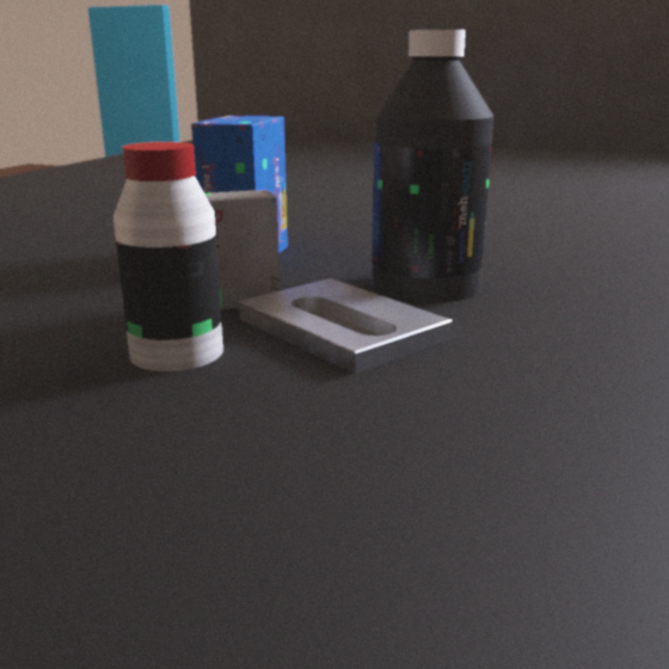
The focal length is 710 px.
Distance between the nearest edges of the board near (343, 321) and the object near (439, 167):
0.9 in
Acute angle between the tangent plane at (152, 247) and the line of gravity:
1°
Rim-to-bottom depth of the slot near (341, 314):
0.3 in
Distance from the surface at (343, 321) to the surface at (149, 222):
4.7 in
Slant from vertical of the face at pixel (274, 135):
0°
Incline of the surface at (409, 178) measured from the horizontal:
90°
